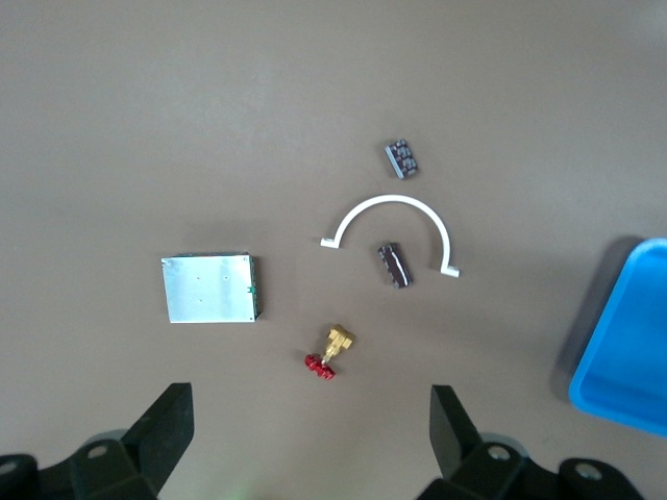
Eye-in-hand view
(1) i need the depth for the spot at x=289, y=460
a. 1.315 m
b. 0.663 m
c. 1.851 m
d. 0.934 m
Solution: b
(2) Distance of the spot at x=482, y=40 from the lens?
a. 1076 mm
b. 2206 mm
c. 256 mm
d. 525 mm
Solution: d
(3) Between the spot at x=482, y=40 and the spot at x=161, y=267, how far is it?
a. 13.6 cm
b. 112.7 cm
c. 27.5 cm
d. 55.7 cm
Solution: d
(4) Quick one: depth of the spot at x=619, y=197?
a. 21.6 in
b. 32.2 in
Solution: a
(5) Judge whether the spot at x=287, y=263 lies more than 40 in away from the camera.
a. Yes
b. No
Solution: b
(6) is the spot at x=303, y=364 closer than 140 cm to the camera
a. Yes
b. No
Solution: a
